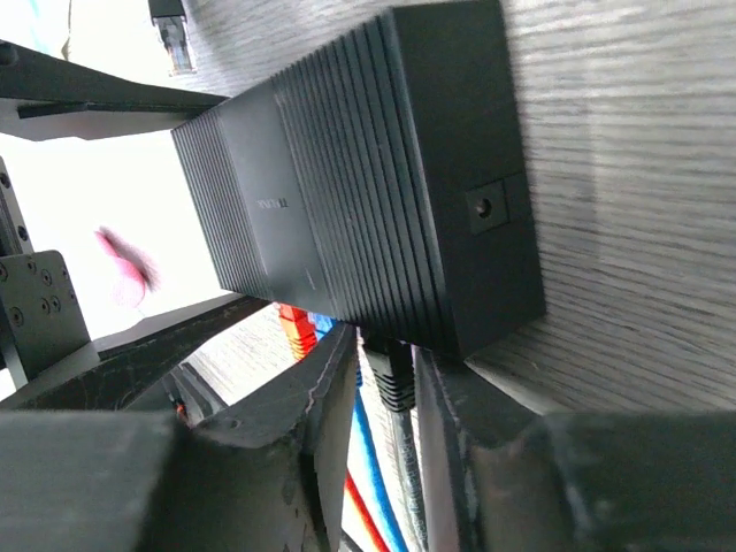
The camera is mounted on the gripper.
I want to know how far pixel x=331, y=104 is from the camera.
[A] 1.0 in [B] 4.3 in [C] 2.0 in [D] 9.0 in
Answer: [B]
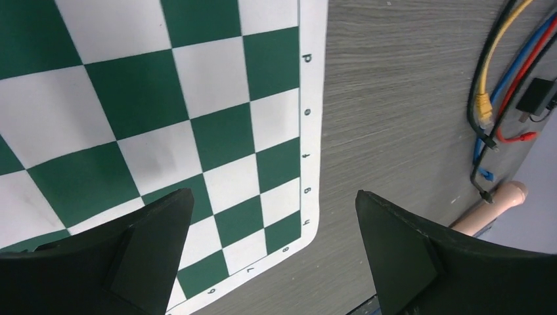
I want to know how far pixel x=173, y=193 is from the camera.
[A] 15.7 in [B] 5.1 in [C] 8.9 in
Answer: [B]
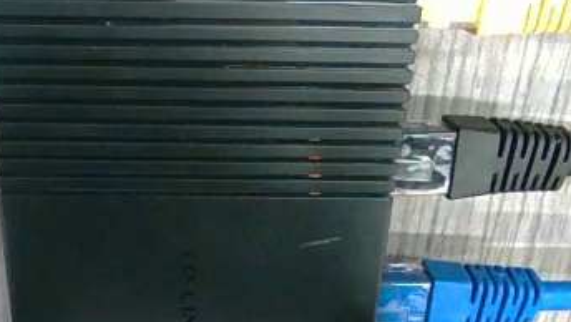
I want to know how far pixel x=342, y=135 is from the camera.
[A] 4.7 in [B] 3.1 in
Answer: [A]
